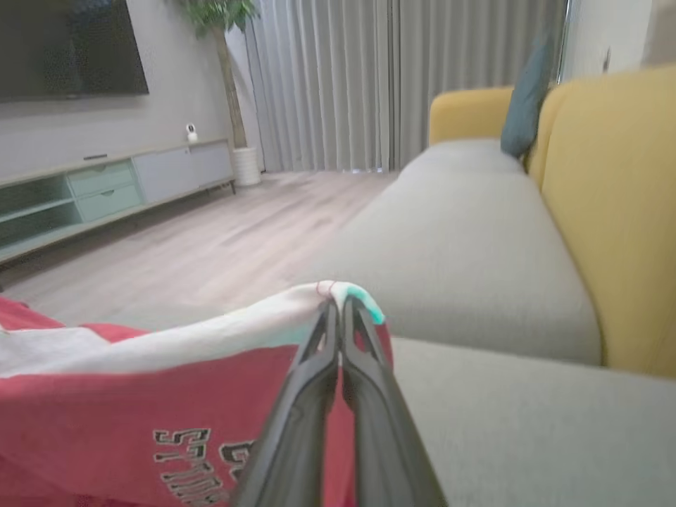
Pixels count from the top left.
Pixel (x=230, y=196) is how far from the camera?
3238mm, roughly.
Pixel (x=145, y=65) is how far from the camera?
2752mm, roughly.
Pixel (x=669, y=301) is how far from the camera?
409mm, roughly.
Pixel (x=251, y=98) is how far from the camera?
4019mm, roughly.
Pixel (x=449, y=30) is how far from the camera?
3213mm, roughly.
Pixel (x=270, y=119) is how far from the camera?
4131mm, roughly.
